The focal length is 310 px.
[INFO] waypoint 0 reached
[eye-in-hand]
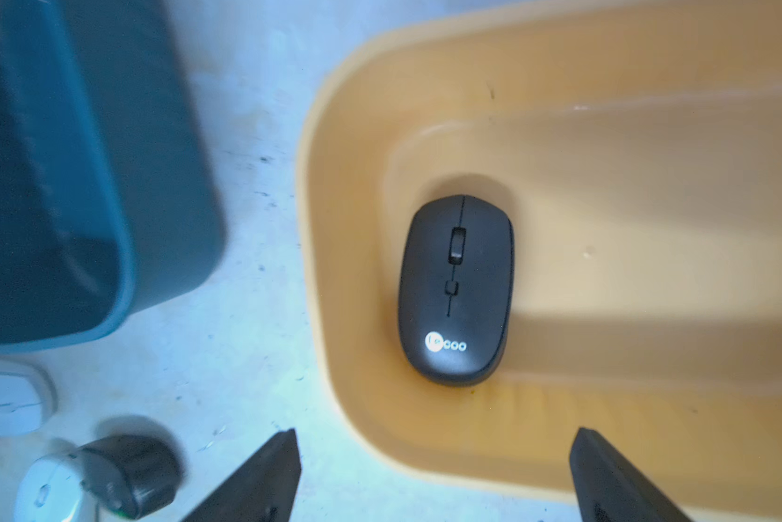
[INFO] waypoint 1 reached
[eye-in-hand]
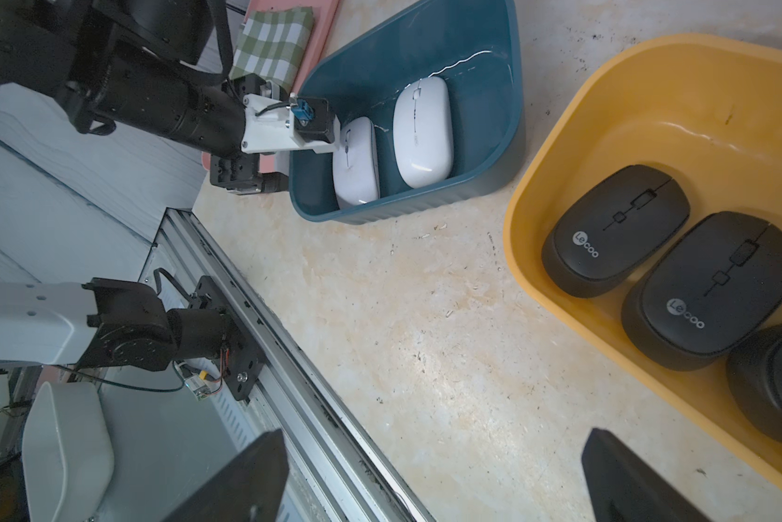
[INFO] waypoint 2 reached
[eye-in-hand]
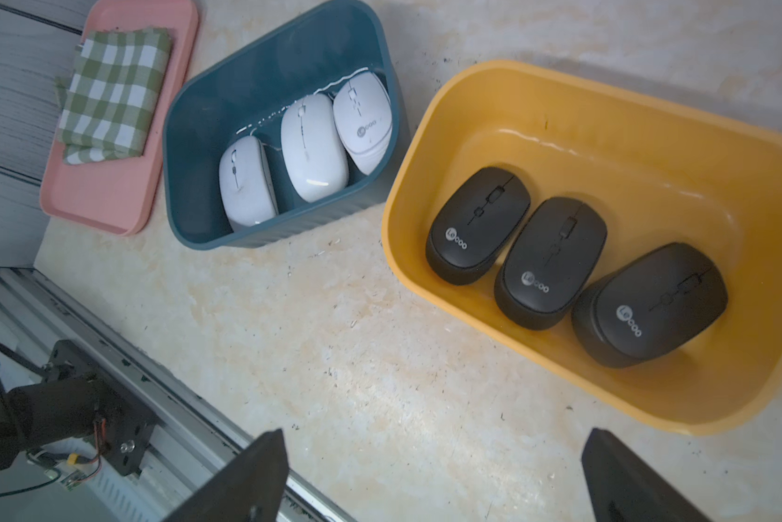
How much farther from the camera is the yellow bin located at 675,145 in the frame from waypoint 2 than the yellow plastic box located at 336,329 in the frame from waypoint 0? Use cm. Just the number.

6.6

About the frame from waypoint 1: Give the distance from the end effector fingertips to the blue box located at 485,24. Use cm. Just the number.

30.2

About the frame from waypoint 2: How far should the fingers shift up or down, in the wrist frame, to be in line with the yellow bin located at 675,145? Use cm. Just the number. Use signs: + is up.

5.5

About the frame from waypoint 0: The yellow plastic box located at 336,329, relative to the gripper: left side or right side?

left

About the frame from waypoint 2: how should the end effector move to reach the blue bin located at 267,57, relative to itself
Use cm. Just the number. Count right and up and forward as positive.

[-16.2, 10.9, 27.6]

